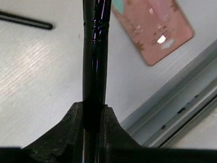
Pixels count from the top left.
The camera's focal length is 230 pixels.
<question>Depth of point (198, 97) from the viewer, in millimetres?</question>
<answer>309 millimetres</answer>
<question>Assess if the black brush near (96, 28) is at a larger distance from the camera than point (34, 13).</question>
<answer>No</answer>
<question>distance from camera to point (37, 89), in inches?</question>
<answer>10.4 inches</answer>
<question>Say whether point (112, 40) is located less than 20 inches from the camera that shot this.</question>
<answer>Yes</answer>
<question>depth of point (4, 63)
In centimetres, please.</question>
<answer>25.4 centimetres</answer>
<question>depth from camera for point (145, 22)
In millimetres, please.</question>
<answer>273 millimetres</answer>
